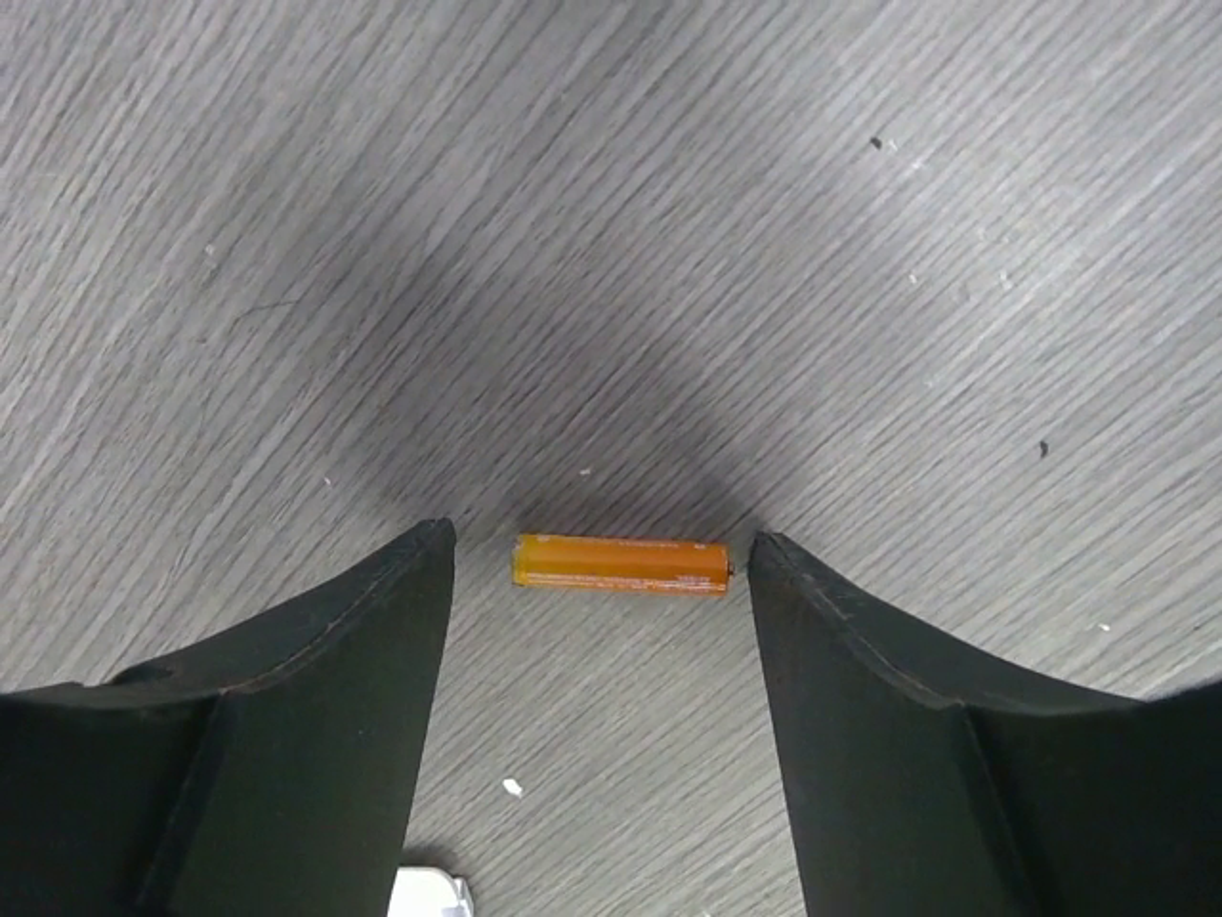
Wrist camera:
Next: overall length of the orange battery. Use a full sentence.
The physical length of the orange battery comes to roughly 4.3cm.

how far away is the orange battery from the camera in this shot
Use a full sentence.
The orange battery lies at roughly 14.6cm from the camera.

